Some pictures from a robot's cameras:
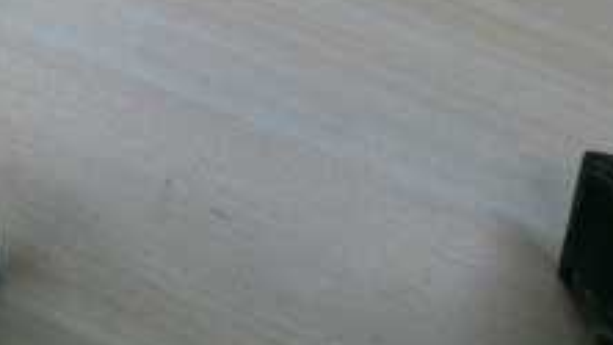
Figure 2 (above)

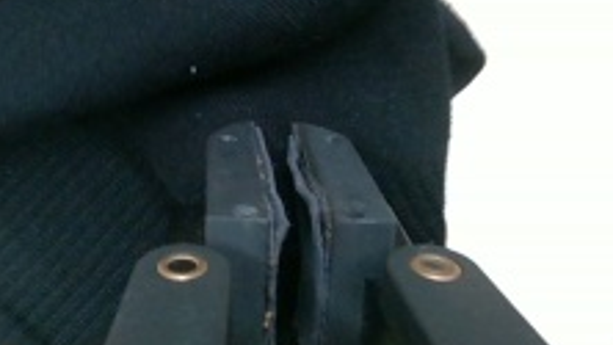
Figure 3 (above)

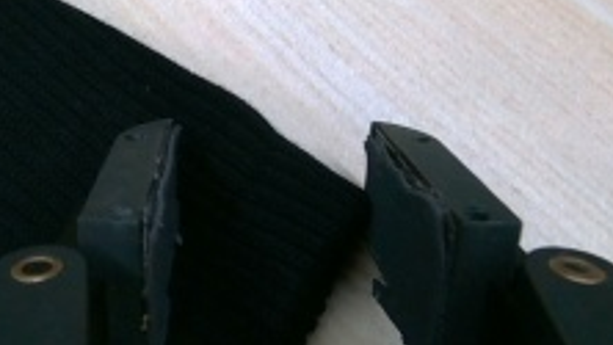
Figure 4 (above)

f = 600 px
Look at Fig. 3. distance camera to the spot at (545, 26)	6.1 inches
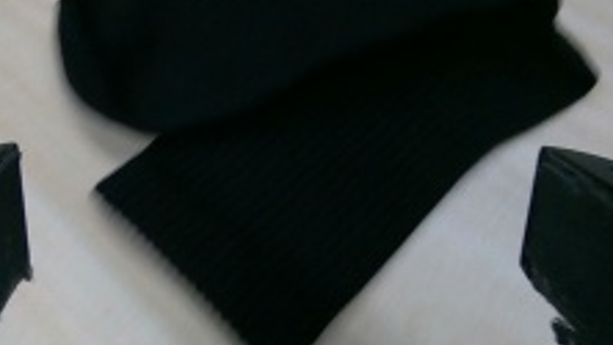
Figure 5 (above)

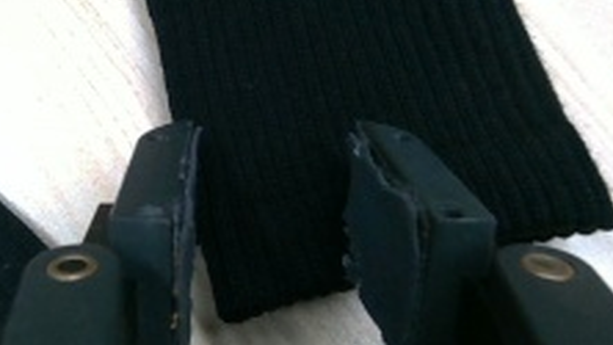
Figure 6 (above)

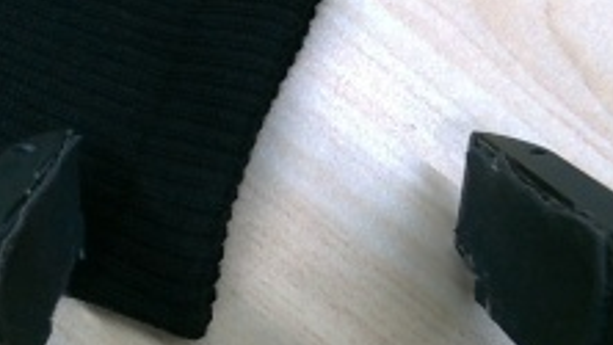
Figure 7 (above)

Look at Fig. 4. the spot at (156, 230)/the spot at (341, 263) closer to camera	the spot at (156, 230)
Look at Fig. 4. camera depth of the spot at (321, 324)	4.3 inches
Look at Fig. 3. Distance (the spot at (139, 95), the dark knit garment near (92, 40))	0.5 inches
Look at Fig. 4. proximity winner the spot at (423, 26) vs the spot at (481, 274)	the spot at (481, 274)
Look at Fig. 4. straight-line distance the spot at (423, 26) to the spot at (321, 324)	2.5 inches
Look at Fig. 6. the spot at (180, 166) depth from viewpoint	3.1 inches
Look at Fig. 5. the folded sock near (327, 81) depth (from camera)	7.4 inches
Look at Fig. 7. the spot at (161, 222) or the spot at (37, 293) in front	the spot at (37, 293)
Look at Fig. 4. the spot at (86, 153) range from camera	3.8 inches
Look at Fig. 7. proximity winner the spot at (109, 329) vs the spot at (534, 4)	the spot at (109, 329)
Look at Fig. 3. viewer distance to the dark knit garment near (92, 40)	4.2 inches
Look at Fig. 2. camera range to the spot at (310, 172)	4.3 inches
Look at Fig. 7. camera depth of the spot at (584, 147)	4.7 inches
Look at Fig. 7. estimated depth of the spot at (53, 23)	4.4 inches
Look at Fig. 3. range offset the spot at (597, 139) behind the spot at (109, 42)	1.7 inches
